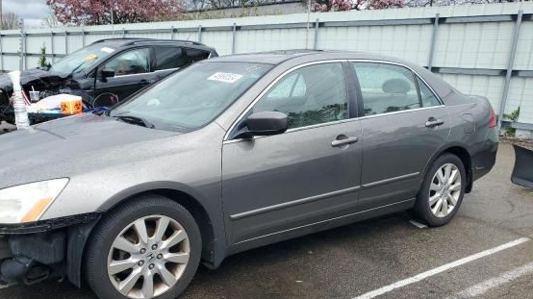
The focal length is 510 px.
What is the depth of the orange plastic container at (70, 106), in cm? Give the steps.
Endpoints: (60, 106), (83, 106)
Real span ≈ 29.1 cm
Apparent span = 83 − 60 = 23 px
Depth = focal length × real span / apparent span = 510 × 29.1 / 23 = 645.3 cm
